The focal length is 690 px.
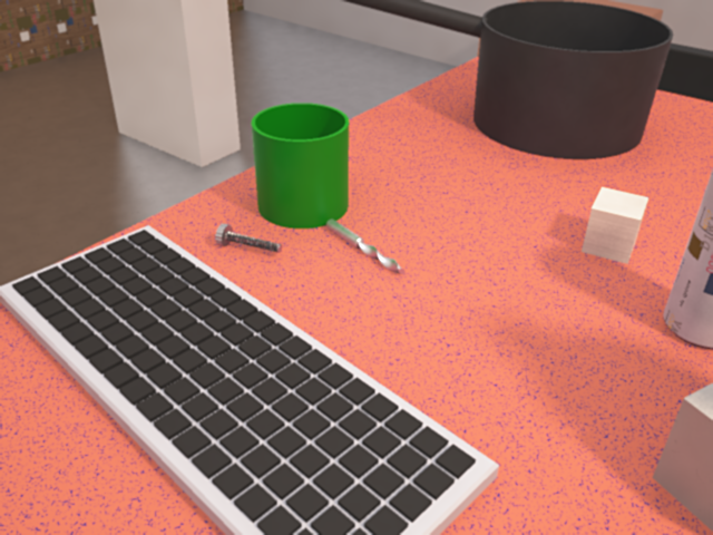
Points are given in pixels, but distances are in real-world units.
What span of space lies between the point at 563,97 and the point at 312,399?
1.456 feet

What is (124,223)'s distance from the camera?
2.00 metres

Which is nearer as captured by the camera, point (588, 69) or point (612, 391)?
point (612, 391)

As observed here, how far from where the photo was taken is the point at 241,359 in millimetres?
445

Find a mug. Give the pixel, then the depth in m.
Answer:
[303, 167], 0.576 m

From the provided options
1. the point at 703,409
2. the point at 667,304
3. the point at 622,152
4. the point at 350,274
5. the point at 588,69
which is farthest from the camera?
the point at 622,152

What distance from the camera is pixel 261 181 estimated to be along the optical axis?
1.976ft

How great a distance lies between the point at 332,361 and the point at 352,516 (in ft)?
0.38

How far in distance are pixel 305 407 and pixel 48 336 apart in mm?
189

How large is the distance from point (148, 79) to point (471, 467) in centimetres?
215.0

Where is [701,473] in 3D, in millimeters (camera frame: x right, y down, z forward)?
(180, 108, 361)

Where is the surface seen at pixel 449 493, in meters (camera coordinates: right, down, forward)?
(0.049, 0.120, 0.366)

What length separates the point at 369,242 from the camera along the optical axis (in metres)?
0.59

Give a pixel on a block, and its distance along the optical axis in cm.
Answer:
(614, 224), 56.0 cm

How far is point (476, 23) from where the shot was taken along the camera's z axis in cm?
76.0

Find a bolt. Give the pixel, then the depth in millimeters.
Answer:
(230, 236), 576 millimeters

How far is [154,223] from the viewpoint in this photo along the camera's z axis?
61.4 centimetres

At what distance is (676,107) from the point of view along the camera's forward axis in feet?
2.82

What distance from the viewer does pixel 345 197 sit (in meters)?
0.62

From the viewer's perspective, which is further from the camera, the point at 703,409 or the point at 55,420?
the point at 55,420
